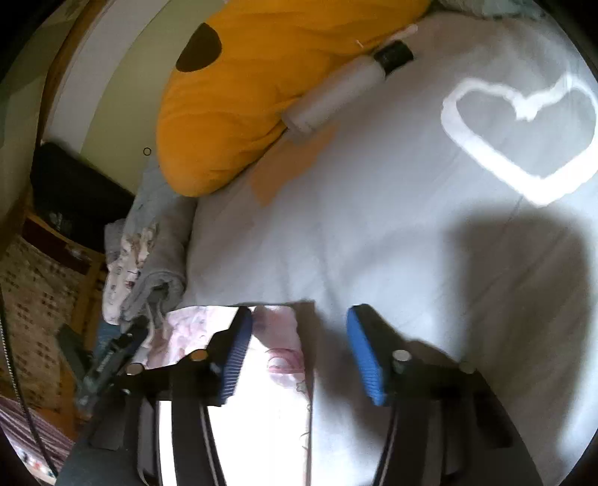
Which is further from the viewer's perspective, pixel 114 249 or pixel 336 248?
pixel 114 249

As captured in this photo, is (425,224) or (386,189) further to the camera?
(386,189)

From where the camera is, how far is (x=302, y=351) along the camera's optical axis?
0.11 metres

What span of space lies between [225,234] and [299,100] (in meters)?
0.17

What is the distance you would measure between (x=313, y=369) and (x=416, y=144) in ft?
0.42

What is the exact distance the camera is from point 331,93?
18.6cm

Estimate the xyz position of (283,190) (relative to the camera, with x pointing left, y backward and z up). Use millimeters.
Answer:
(13, -188, 51)

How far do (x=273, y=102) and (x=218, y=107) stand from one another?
0.197ft

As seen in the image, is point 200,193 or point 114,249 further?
point 114,249

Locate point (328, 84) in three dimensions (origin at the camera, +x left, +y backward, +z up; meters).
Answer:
(-0.030, -0.186, 0.169)

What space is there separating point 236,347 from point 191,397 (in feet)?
0.12

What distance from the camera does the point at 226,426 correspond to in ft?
0.38

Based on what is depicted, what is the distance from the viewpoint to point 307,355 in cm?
10.4

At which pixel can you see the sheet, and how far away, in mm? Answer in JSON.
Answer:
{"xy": [411, 224], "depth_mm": 91}

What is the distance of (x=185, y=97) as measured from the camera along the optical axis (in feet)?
0.61

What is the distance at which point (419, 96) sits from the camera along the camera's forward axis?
0.381 ft

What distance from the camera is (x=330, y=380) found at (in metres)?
0.09

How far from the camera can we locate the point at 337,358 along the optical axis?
9.2cm

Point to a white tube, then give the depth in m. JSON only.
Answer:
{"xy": [336, 97], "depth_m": 0.185}
